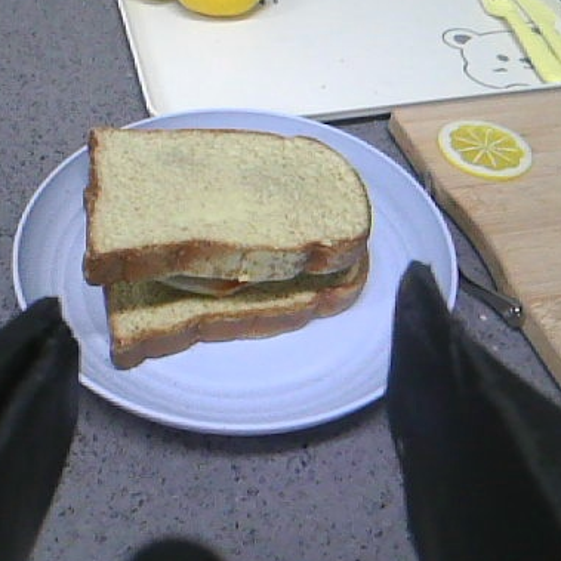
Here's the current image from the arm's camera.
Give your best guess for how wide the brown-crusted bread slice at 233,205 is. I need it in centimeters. 13.9cm
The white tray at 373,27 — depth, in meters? 0.608m
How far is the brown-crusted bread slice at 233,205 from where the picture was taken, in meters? 0.350m
